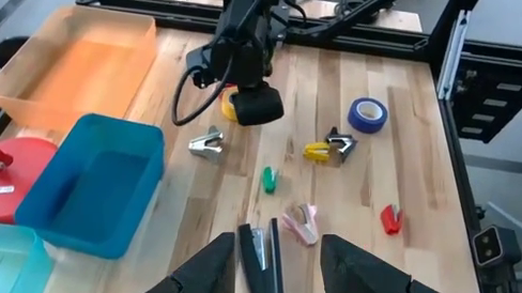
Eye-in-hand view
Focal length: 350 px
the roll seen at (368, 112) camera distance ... 0.593 m
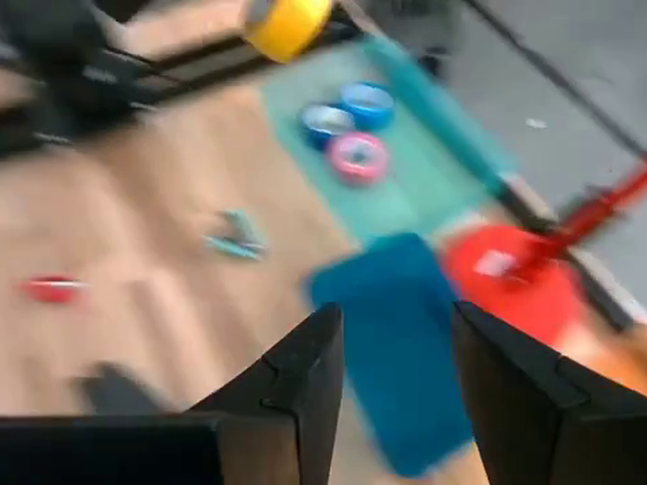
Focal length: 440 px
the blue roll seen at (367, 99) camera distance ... 0.563 m
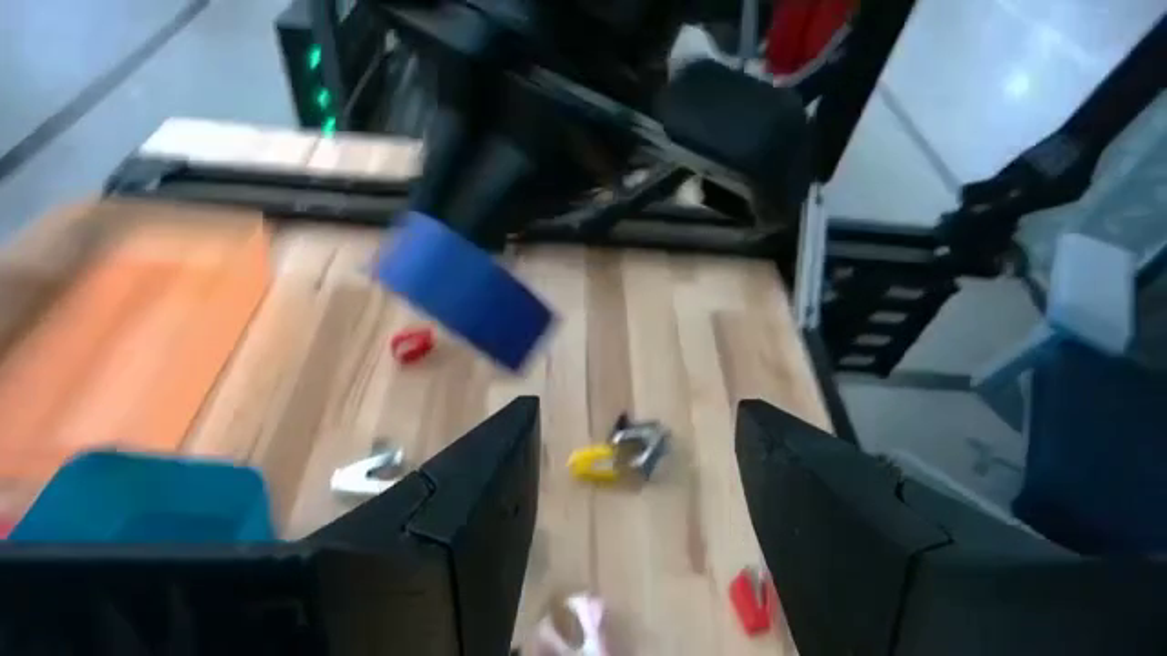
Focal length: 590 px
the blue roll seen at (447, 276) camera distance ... 0.177 m
